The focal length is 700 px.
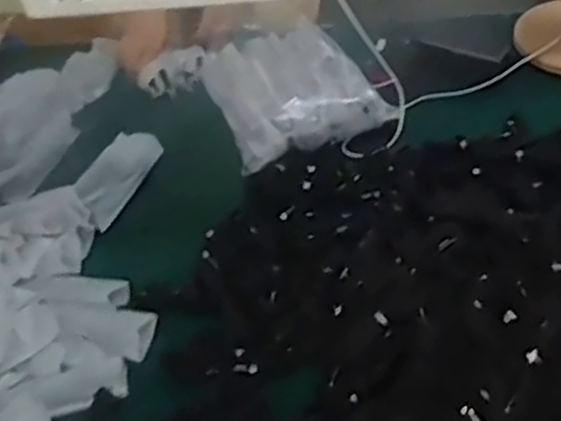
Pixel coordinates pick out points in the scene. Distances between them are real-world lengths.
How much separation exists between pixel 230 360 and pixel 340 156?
33.1 centimetres

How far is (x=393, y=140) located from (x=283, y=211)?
0.642ft

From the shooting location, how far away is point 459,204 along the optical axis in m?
0.74

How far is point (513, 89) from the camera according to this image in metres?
1.01

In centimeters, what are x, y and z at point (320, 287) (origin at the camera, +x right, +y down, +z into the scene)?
(4.5, 8.1, 77.8)

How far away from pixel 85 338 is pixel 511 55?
737mm

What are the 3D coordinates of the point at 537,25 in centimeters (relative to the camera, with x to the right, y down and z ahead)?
(40.4, -29.0, 105.2)

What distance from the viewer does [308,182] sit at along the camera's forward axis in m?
0.92

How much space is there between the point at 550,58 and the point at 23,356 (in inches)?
31.67

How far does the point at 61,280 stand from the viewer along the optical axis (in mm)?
875

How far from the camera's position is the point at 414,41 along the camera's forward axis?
1048 mm

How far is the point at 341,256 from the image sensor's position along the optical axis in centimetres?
78.7

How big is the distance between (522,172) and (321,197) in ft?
0.81

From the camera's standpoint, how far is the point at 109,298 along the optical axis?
33.39 inches

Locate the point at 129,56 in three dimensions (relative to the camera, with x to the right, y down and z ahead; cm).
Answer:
(-24.4, -25.3, 114.3)

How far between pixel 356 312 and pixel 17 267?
403 millimetres

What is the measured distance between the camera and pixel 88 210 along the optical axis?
0.94 metres

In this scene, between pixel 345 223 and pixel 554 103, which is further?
pixel 554 103

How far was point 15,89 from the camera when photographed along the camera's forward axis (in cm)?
114.6
